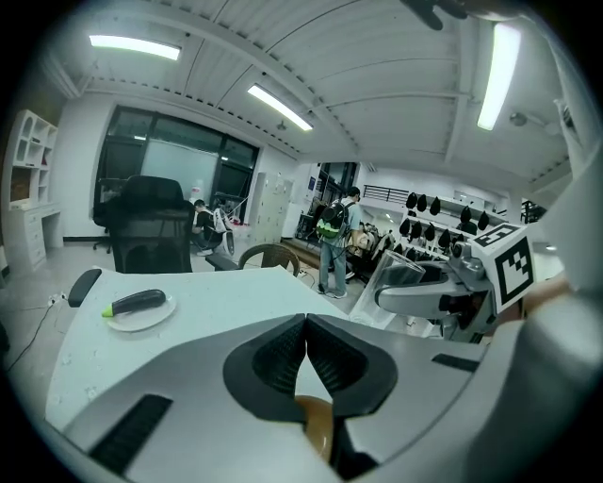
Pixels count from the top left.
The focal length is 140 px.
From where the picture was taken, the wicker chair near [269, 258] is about 54 inches away.
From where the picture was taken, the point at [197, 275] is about 17 inches away.
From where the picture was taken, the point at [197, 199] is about 90 inches away.
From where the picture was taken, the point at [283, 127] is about 83 inches away.
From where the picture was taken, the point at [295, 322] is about 3 inches away.
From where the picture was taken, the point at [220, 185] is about 118 inches away.
